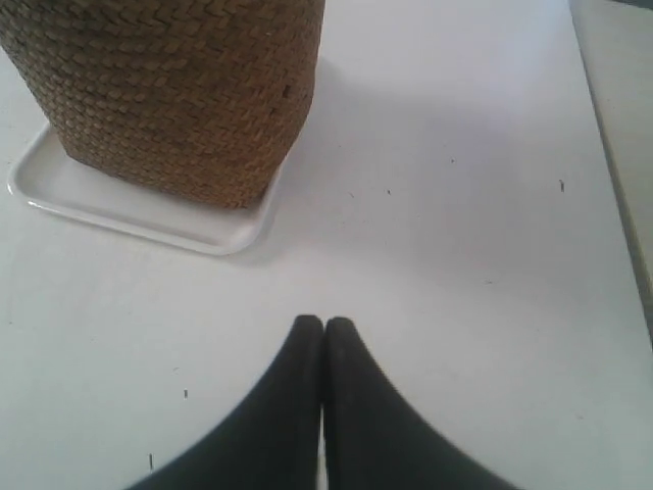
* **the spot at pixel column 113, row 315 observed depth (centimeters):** 34.5
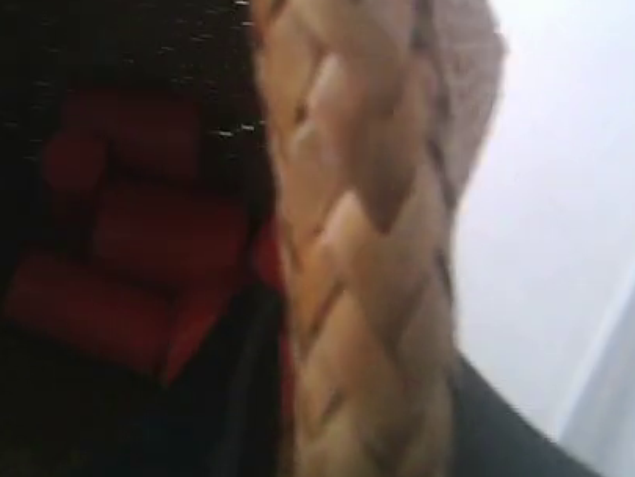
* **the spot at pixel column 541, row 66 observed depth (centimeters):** 53.3
